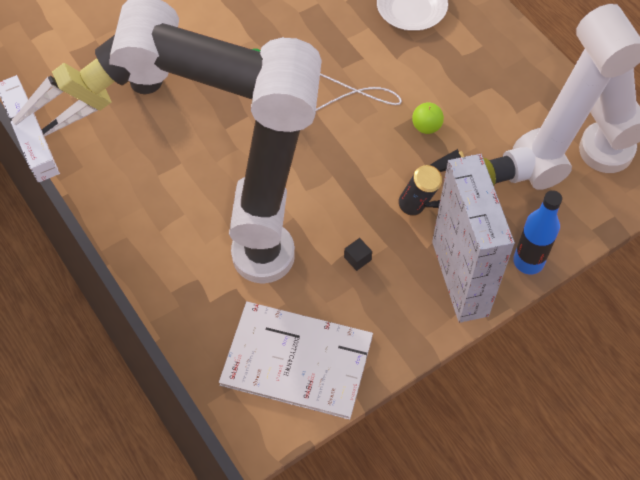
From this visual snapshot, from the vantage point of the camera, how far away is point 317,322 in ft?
5.924

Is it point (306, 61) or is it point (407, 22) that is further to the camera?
point (407, 22)

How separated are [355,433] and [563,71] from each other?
3.545 feet

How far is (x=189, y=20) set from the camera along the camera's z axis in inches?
85.57

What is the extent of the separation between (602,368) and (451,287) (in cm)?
102.9

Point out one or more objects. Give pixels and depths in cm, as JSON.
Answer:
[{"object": "block", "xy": [358, 254], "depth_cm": 184.8}, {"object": "book", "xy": [297, 360], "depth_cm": 177.0}]

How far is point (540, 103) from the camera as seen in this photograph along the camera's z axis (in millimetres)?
2059

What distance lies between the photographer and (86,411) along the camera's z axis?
261.8 centimetres

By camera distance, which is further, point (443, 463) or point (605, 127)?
point (443, 463)

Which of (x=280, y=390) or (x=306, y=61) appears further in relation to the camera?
(x=280, y=390)

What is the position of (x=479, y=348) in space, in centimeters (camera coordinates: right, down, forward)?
(43.7, 29.7, 269.8)

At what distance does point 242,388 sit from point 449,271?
432 millimetres

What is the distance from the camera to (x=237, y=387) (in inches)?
68.77

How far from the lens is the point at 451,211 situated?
1.702 metres

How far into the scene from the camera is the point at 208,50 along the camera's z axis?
4.706ft

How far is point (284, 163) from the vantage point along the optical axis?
1.546 metres

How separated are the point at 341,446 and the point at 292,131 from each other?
51.48 inches

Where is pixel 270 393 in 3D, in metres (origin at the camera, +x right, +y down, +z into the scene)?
(-0.087, 0.271, 1.740)
